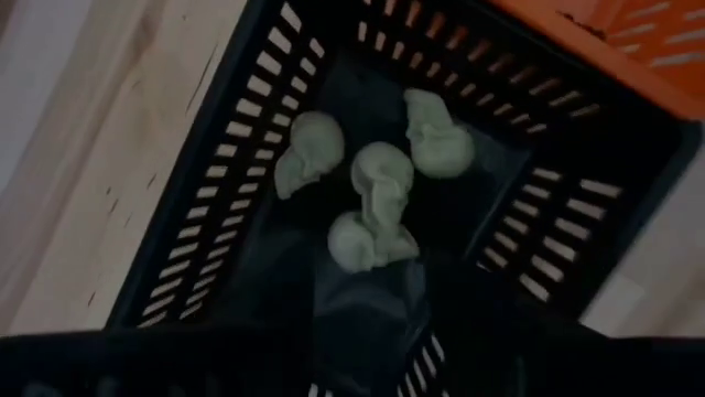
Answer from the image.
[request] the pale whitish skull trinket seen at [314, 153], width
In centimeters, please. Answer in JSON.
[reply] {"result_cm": 1.7}
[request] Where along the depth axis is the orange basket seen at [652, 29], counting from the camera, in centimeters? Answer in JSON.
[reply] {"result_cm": 10.7}
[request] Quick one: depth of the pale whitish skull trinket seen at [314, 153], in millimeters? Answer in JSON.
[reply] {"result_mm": 125}
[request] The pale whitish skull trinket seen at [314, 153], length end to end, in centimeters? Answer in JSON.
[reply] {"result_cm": 2.8}
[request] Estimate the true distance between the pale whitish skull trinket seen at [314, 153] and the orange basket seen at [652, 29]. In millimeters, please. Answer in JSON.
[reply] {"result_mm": 112}
